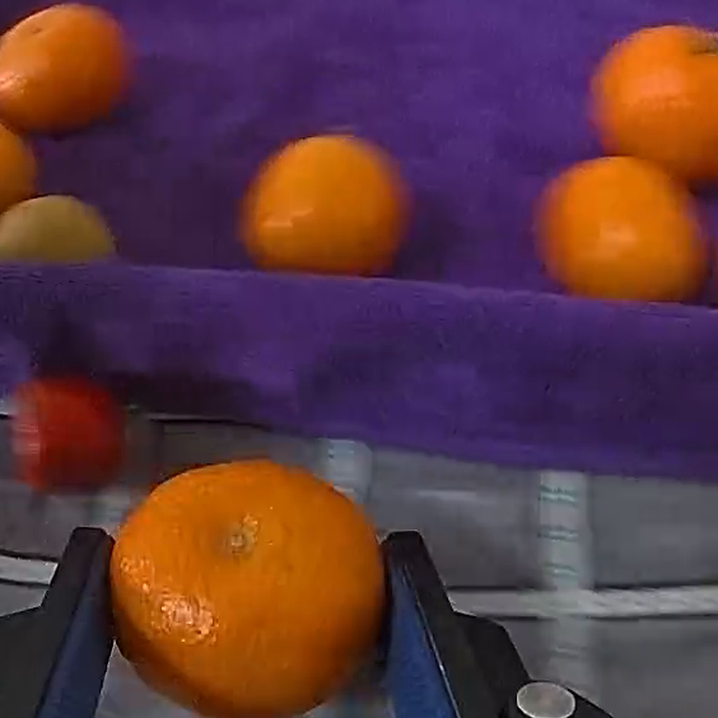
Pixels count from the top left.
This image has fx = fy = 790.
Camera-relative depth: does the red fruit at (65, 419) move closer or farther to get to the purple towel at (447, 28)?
farther

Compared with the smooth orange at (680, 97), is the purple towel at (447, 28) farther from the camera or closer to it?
farther

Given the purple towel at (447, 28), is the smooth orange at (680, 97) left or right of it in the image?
right

